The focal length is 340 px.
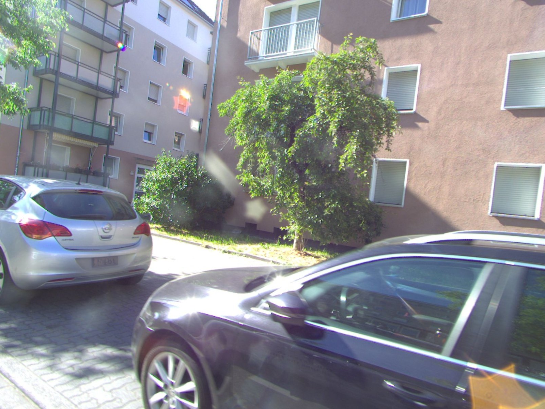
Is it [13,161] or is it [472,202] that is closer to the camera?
[472,202]

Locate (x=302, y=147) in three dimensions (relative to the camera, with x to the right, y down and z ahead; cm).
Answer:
(73, -128, 790)

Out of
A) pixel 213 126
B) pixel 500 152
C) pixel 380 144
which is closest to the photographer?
pixel 380 144

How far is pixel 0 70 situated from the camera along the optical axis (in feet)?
27.4

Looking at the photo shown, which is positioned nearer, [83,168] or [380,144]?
[380,144]

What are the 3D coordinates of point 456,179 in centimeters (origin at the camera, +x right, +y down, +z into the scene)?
(515, -68, 907)

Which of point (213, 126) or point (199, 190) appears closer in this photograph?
point (199, 190)

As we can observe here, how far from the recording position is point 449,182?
9.17 metres

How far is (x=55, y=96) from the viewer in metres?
18.2

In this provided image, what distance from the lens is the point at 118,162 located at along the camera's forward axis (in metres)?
23.4

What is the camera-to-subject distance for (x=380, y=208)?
33.6 feet

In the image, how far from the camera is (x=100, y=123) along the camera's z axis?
22.2m

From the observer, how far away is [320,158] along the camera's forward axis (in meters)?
7.70

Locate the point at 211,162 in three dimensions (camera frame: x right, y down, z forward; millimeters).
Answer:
(-2571, -1700, 14484)

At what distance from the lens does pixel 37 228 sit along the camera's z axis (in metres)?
4.04

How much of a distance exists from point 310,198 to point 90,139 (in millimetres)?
15846

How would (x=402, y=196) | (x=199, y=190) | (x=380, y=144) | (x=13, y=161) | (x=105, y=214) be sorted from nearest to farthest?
(x=105, y=214), (x=380, y=144), (x=402, y=196), (x=199, y=190), (x=13, y=161)

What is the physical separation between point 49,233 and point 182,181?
797 centimetres

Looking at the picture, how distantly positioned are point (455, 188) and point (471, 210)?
0.71 meters

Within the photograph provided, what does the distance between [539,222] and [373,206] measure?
4.09 meters

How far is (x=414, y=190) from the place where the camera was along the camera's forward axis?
9.68 m

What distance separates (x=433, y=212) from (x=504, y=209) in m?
1.81

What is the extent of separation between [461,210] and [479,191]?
26.1 inches
